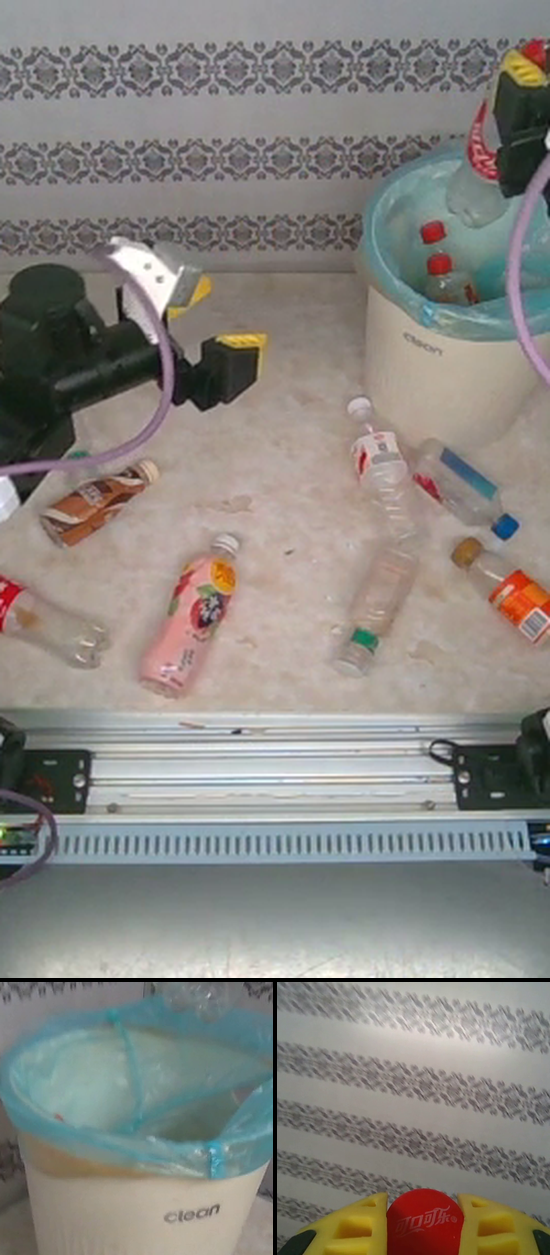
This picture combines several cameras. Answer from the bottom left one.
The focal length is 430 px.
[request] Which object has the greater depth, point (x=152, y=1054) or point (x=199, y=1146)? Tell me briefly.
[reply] For point (x=152, y=1054) versus point (x=199, y=1146), the deeper object is point (x=152, y=1054).
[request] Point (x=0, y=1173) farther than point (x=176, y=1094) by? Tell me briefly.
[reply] Compared with point (x=176, y=1094), point (x=0, y=1173) is farther from the lens by 139 mm.
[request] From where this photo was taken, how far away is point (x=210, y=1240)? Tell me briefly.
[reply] Measured from the camera, point (x=210, y=1240) is 380 mm away.
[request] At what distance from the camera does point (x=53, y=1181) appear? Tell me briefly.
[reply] Looking through the camera, point (x=53, y=1181) is about 352 mm away.
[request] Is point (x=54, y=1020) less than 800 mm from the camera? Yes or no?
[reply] yes
